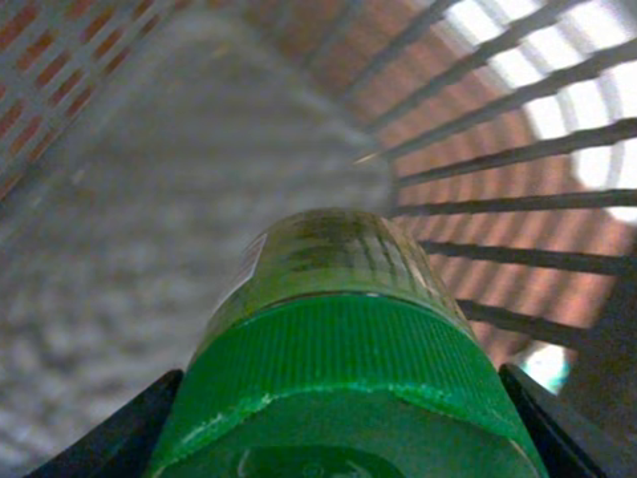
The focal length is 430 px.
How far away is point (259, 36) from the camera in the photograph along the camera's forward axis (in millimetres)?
325

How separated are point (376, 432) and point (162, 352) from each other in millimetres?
291

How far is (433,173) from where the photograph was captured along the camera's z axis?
0.312m

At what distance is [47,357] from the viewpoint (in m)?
0.300

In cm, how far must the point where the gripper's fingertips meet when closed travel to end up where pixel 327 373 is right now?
3.6

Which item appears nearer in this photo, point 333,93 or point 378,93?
point 378,93

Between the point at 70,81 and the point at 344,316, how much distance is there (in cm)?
27.1

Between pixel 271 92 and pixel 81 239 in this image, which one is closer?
pixel 81 239

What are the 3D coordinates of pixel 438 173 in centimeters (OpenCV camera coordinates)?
(8.7, -4.8, 30.7)

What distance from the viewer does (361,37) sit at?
0.887 ft

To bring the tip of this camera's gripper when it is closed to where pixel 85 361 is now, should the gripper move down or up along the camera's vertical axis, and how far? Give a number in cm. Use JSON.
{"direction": "down", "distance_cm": 5.1}

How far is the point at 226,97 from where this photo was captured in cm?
32.7

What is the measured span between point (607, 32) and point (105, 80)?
295 mm

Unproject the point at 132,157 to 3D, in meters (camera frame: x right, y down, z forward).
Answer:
(-0.131, -0.058, 0.312)

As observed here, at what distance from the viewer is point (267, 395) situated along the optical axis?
2.42 inches

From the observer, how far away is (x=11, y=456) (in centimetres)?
29.4

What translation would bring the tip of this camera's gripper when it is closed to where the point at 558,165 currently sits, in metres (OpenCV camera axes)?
(0.124, -0.074, 0.128)

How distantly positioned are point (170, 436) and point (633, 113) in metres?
0.224

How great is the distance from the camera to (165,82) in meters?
0.315

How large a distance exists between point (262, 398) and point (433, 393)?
2.4 centimetres

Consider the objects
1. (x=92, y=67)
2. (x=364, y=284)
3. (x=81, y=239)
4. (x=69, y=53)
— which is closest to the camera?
(x=364, y=284)

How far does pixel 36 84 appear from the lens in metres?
0.245

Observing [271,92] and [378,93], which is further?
[271,92]

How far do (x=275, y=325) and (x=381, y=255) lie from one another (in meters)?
0.031

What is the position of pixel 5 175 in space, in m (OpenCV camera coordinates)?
(-0.192, -0.039, 0.277)

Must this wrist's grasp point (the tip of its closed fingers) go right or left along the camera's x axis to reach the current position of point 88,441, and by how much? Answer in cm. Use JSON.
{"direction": "left", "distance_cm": 4.0}

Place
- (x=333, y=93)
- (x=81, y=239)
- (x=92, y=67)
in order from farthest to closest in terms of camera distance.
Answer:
(x=333, y=93), (x=81, y=239), (x=92, y=67)
